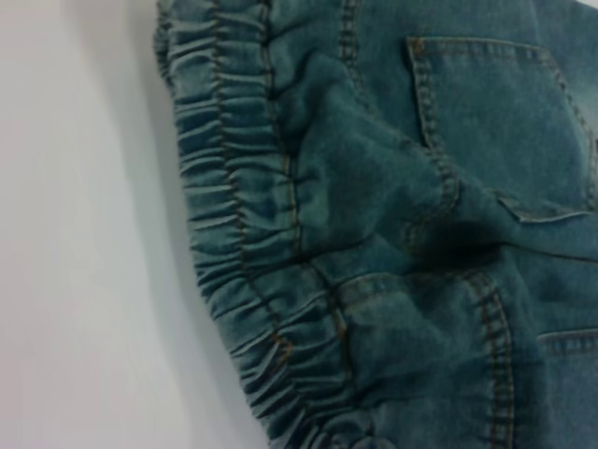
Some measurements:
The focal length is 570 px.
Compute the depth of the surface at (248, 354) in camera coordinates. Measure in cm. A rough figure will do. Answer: 21 centimeters
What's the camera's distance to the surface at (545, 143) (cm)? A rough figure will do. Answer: 33 centimeters
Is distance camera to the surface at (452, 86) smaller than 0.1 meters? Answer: no
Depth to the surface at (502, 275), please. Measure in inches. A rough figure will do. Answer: 10 inches
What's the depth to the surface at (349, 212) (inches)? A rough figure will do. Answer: 9 inches
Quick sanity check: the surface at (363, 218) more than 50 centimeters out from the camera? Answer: no
